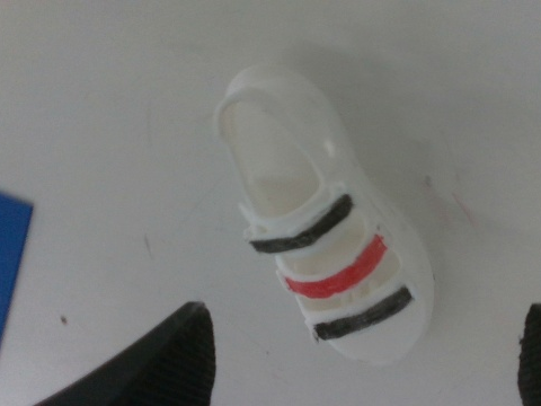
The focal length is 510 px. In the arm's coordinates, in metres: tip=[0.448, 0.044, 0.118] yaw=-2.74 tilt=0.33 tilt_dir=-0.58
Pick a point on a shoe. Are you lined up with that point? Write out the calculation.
Shoe: at (338, 237)
Going straight down, the gripper lands at: (398, 261)
Offset right in the picture ≈ -0.021 m
Offset up in the picture ≈ 0.012 m
Picture right, in the arm's axes = (cos(yaw), sin(yaw)) = (cos(-2.74), sin(-2.74)) = (-0.920, -0.391)
Picture up, in the arm's axes = (-sin(yaw), cos(yaw)) = (0.391, -0.920)
Move = offset right × picture right + offset up × picture up = -0.021 × (-0.920, -0.391) + 0.012 × (0.391, -0.920) = (0.024, -0.003) m
Goal = tip + move = (0.448, 0.044) + (0.024, -0.003) = (0.472, 0.041) m
Length of the move = √(0.024² + (-0.003)²) = 0.024 m
Lined up (within 0.02 m)? 0.024 ≥ 0.02, so no
